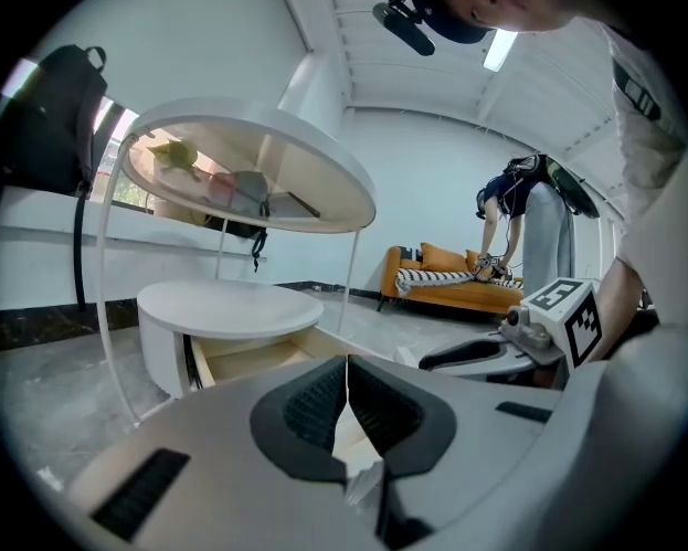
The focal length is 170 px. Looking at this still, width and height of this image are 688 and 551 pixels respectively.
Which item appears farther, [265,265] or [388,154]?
[388,154]

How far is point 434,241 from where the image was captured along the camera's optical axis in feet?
6.200

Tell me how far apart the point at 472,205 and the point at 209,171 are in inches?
102.87

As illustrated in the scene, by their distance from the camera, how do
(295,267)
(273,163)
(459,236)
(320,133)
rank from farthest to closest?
(459,236)
(295,267)
(273,163)
(320,133)

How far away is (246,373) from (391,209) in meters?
2.150

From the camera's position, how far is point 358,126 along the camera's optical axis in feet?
6.857

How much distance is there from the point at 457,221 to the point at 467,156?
112.8 centimetres

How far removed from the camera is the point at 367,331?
953 millimetres

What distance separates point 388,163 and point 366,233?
3.485 feet

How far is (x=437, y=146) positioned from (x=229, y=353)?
3.056 metres

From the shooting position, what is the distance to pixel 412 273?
4.160 feet

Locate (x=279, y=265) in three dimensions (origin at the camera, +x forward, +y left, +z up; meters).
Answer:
(1.309, 0.519, 0.081)

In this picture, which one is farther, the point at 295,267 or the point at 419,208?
the point at 419,208

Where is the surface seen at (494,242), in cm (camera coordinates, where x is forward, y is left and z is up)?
(173.6, -196.8, 43.8)

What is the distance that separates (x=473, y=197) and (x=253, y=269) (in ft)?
8.749

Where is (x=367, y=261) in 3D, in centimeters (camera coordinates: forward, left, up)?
(201.9, -28.2, 17.6)

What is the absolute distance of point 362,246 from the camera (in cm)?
202.8

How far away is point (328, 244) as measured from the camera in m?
2.077

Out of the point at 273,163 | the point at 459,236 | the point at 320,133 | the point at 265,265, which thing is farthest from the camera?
the point at 459,236

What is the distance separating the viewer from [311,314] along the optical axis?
0.364m

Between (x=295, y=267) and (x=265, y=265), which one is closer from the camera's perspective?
(x=265, y=265)

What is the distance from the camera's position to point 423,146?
192.7cm

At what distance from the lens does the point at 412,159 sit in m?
1.955
